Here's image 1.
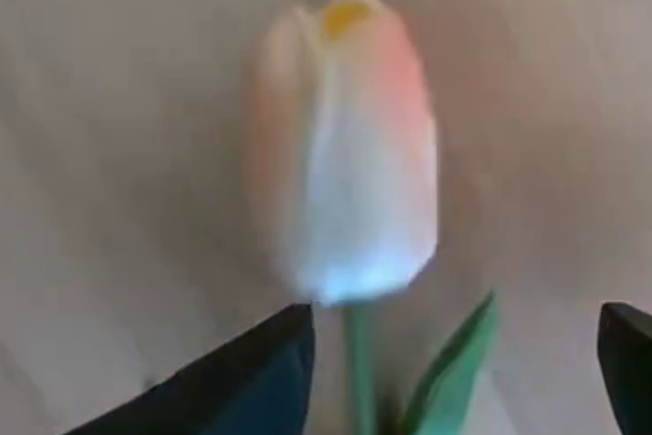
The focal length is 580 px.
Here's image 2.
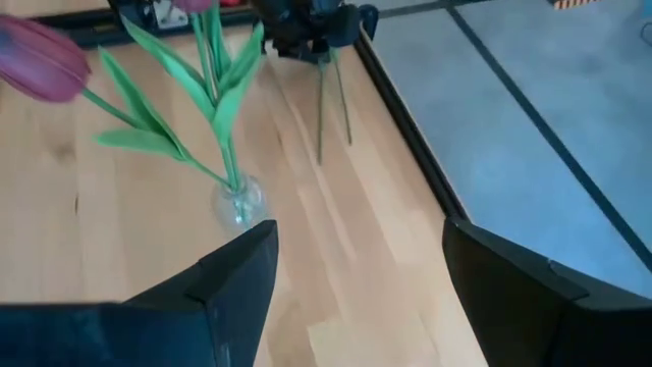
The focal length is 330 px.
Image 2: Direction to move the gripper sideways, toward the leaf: left.
